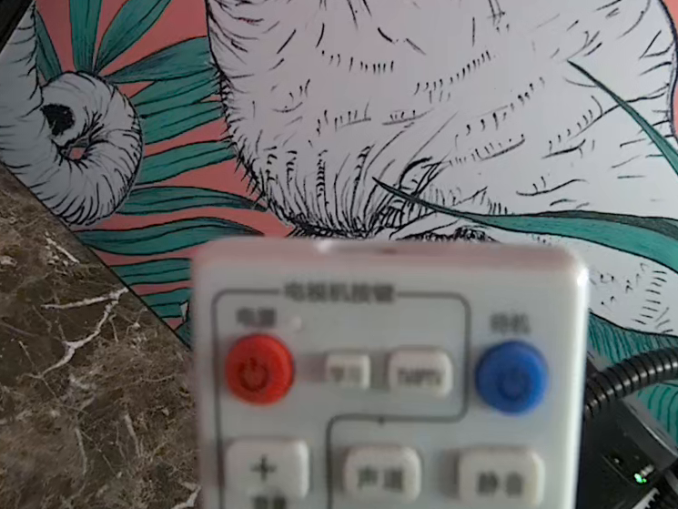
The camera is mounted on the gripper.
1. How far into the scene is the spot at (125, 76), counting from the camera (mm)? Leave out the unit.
740
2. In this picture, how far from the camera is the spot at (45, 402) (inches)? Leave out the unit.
20.7
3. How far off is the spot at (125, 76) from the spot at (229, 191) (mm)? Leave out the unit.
176
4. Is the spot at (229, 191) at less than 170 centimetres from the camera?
yes
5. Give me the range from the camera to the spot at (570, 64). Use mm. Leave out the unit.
621
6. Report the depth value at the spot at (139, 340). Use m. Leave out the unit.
0.661
